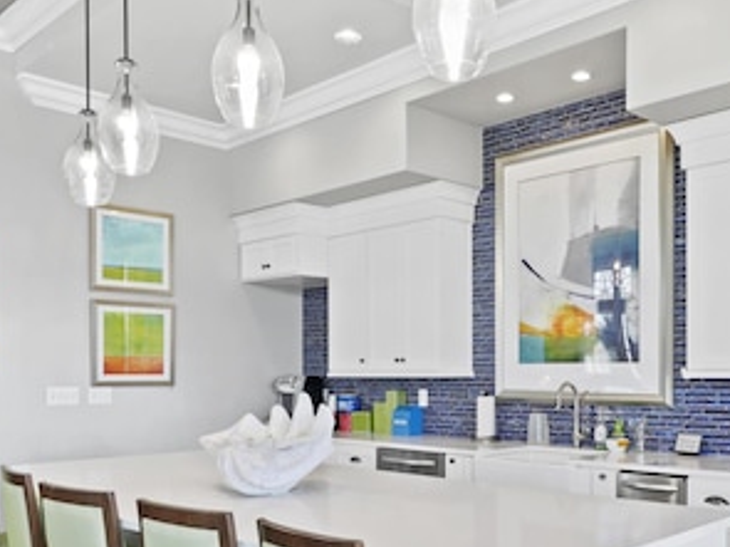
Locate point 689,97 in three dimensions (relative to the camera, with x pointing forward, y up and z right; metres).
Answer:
(3.46, 0.74, 1.39)

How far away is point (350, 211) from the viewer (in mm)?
5629

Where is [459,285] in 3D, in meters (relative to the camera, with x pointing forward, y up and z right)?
(5.06, -0.09, 0.60)

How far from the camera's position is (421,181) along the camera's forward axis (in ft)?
16.4

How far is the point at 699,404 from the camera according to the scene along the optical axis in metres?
3.93

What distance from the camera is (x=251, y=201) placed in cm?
599

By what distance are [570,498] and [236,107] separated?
1605 mm

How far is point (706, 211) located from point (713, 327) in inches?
21.5

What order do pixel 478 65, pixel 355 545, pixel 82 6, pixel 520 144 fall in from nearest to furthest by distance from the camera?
1. pixel 355 545
2. pixel 478 65
3. pixel 82 6
4. pixel 520 144

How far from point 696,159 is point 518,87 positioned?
42.4 inches

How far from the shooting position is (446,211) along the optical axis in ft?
16.6

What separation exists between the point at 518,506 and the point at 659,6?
2308mm

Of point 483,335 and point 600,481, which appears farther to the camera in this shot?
point 483,335

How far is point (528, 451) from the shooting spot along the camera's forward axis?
165 inches

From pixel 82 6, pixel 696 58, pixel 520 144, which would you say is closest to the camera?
pixel 696 58

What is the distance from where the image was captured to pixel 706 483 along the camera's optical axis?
10.7 feet

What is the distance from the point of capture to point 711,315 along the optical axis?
3667 millimetres

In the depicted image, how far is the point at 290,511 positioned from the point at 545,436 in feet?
8.01

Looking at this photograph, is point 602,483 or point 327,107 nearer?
point 602,483

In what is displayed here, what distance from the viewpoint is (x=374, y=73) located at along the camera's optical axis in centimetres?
489

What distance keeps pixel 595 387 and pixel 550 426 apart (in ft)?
1.34

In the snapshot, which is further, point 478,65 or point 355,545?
point 478,65

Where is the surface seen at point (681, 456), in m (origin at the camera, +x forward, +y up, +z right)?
(3.78, -0.89, 1.56)
